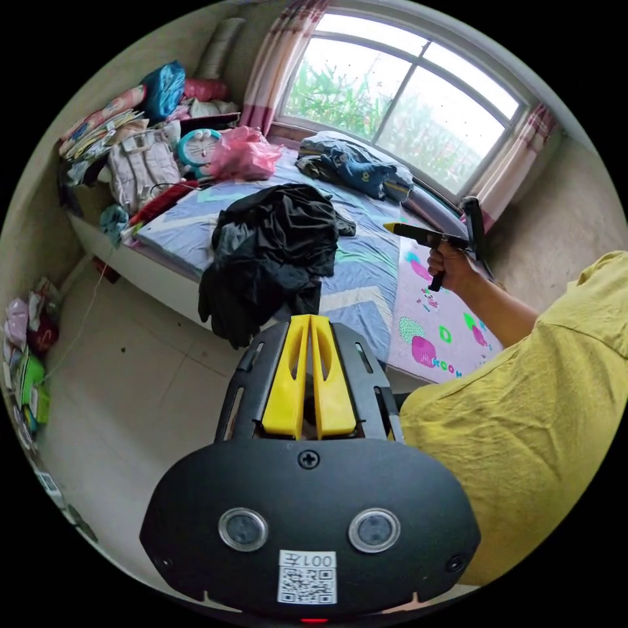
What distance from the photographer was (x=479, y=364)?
33.75 inches

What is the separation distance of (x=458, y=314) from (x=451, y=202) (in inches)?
74.16

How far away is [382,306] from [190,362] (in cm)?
129.2

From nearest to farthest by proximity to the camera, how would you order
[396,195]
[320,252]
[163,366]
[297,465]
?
[297,465]
[320,252]
[163,366]
[396,195]

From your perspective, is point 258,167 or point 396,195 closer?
point 258,167

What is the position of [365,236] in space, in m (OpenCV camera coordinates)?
(0.279, -0.483, 0.972)

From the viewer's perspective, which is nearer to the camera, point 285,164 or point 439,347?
point 439,347

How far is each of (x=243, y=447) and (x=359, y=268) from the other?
839 mm

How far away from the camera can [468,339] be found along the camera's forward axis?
3.027 feet

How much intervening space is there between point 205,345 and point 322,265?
1.04 metres

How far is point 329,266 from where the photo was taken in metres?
0.75

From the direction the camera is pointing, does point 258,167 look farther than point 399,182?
No

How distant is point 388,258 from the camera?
3.064ft

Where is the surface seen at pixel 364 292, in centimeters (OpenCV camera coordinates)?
(19.9, -11.7, 74.3)

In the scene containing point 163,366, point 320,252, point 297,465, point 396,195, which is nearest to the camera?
point 297,465

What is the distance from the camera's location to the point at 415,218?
5.323 feet

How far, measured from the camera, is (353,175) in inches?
49.69

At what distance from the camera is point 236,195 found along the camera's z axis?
0.89 m

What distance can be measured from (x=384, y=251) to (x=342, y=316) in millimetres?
554

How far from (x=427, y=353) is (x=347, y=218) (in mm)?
888

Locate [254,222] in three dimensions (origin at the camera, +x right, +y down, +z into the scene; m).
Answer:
(-0.272, -0.429, 0.709)

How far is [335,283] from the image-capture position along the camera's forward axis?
2.371 feet

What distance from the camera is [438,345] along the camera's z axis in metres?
0.81
